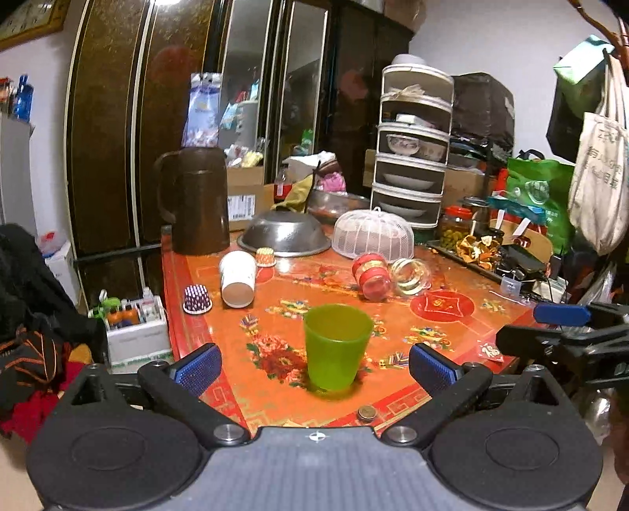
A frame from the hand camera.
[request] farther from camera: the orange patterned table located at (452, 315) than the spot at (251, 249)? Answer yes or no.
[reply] No.
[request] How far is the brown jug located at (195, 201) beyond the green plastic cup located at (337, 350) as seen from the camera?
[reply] 13.6 inches.
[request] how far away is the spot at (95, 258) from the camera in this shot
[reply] 40.2 inches.
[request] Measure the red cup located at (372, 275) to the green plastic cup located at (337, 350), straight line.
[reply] 9.7 inches.
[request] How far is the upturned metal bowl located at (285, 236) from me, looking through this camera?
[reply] 27.9 inches.
